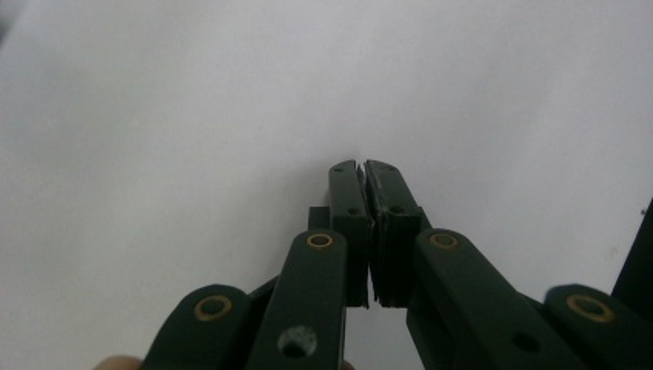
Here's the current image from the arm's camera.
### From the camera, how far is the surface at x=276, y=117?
108 millimeters

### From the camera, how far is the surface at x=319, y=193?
111 millimeters

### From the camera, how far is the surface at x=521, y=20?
120 millimeters

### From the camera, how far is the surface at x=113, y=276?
102 millimeters

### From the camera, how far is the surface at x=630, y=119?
128 millimeters

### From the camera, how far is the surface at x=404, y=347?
119 millimeters

